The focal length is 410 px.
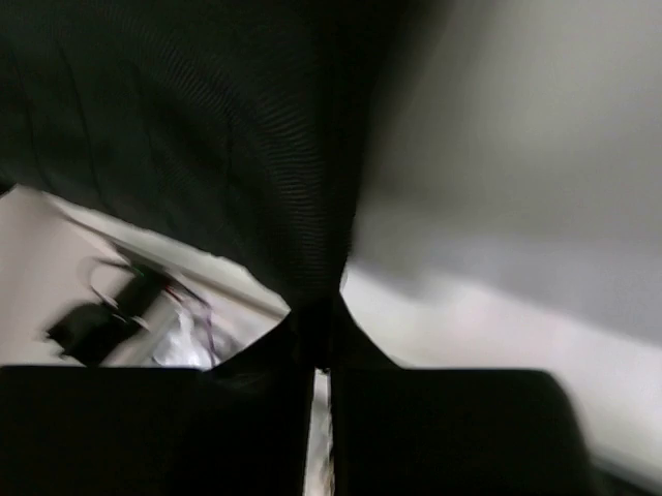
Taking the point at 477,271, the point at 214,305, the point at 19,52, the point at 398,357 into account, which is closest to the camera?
the point at 477,271

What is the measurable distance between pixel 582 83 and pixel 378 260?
107mm

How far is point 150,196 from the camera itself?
0.208m

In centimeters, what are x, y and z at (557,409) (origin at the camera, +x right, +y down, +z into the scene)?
(1.7, 1.3, 3.2)

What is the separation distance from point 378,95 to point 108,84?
12.8 centimetres

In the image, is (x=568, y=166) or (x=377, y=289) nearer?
(x=568, y=166)

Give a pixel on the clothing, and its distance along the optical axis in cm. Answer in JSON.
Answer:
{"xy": [207, 134], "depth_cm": 14.5}

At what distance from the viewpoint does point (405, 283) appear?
0.169 metres

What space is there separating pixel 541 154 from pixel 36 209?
846 mm

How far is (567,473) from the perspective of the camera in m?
0.029

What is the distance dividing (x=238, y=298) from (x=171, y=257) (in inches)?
4.71

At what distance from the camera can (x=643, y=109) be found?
6.4cm

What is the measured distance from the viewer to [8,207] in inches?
26.46

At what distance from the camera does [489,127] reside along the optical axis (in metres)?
0.082

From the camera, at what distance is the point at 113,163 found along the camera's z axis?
208 millimetres

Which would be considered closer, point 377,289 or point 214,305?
point 377,289

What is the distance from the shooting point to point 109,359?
52.1 centimetres

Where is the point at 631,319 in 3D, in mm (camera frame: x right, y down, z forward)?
(80, 21, 110)
